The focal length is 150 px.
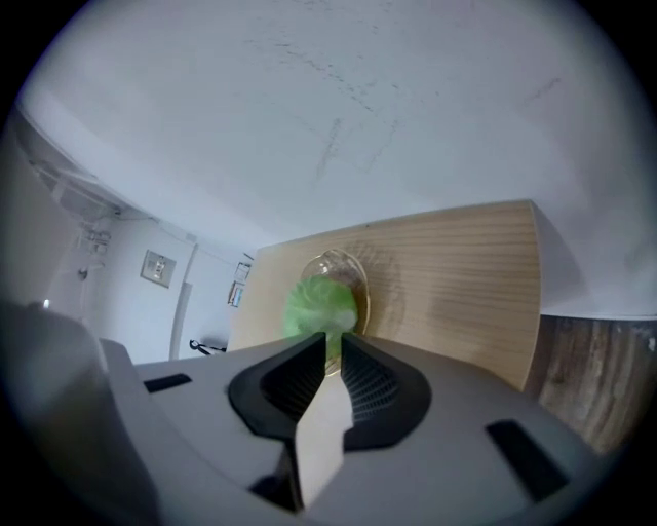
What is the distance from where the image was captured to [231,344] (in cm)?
67.5

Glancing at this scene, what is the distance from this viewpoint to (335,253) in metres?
0.233

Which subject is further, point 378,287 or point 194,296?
point 194,296

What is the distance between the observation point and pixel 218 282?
2.317 metres

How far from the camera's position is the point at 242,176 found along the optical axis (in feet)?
0.605

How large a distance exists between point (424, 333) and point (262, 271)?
58.1 cm

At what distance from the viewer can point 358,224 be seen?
0.223 meters

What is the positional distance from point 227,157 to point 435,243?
0.824ft

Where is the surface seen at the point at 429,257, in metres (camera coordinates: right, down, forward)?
(0.088, -0.004, 0.126)

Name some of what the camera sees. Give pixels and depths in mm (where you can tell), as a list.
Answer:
- bowl [347,264]: 207 mm
- vegetable [315,302]

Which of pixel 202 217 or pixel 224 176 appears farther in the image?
pixel 202 217

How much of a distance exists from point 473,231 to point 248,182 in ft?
0.890

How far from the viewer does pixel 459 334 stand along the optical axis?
3.49 inches

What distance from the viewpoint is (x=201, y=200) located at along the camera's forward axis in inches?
12.77

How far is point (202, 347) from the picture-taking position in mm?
1992

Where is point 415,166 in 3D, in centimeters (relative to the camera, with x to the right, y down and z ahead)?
(6.7, -7.6, 10.4)

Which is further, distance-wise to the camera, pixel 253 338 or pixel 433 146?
pixel 253 338

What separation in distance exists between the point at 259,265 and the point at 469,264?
2.356 feet
